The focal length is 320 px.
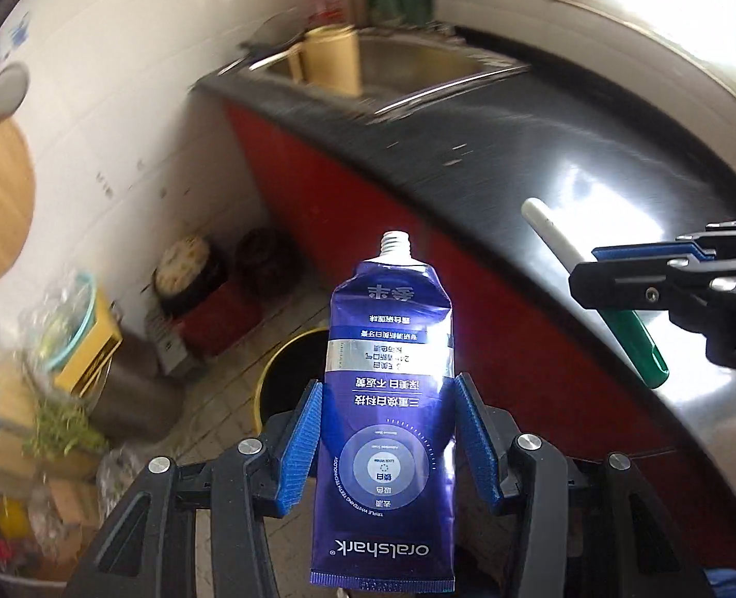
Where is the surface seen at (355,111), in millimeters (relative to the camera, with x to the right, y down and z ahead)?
(-18, -236, 349)

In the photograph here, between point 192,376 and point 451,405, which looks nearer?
point 451,405

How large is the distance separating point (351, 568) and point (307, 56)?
73.6cm

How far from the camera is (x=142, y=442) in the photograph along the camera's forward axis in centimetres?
83.8

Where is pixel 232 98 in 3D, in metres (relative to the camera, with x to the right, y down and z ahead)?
(-0.264, -0.382, 0.476)

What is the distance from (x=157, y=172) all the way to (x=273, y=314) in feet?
2.114

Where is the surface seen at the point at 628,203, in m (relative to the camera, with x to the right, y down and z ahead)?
(0.270, -0.102, 0.236)

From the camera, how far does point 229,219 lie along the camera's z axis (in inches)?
40.28

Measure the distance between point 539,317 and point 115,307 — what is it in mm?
1140

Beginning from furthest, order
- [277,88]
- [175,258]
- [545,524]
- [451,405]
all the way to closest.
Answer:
[175,258] > [277,88] > [451,405] > [545,524]

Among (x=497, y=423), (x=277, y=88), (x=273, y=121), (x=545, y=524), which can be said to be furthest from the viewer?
(x=277, y=88)

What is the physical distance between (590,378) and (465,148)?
0.253m

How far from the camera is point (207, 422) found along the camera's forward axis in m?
0.928

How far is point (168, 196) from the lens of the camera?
81.0 centimetres

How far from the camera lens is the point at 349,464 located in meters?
0.097

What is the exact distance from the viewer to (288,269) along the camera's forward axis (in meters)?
1.067

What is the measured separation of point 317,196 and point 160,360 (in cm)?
80.0

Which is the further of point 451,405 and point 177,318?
point 177,318

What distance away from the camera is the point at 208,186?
89.2 cm

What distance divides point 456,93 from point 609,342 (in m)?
0.382

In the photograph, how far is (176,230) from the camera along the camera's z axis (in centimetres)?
90.1

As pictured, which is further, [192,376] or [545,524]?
[192,376]

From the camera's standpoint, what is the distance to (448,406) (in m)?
0.109
